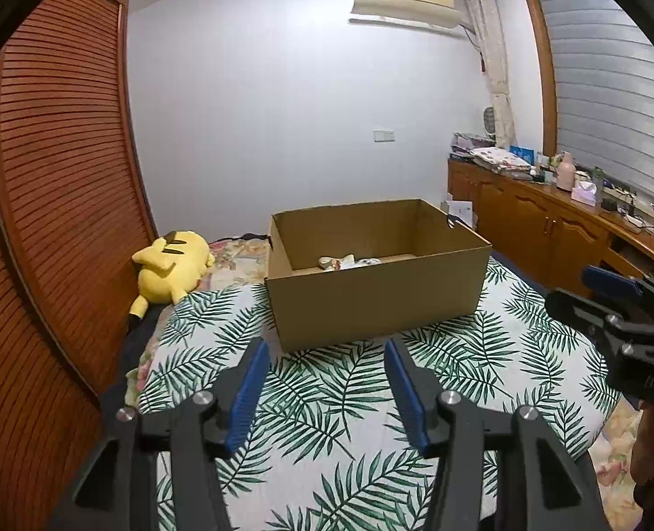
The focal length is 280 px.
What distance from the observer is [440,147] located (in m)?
2.077

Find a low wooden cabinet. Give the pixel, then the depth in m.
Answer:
(554, 231), 1.139 m

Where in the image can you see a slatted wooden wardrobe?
(61, 227)

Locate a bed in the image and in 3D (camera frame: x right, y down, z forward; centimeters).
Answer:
(352, 424), at (2.8, 17.3, 26.4)

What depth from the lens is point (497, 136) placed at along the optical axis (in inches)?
66.37

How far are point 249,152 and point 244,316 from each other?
1751 millimetres

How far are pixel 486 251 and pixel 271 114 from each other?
1890 mm

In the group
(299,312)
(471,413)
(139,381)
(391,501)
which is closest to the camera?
(471,413)

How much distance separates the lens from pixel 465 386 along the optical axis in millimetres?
285

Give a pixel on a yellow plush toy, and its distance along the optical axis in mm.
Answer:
(173, 267), 903 mm

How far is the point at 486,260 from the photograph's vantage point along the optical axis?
0.347 metres

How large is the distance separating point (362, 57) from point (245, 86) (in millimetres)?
893

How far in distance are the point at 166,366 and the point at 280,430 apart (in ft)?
0.693

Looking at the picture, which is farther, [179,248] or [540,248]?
[540,248]

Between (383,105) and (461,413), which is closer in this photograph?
(461,413)

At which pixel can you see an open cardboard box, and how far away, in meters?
[375, 298], 0.343 meters

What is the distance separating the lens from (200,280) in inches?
40.12

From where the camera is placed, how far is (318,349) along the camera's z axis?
0.371 meters

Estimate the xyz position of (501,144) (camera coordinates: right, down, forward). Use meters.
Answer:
(1.356, -0.954, 1.684)

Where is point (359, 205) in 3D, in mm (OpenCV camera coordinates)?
(64, -117, 529)

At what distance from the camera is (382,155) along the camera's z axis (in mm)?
2053

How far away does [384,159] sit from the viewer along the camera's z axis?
6.799 ft
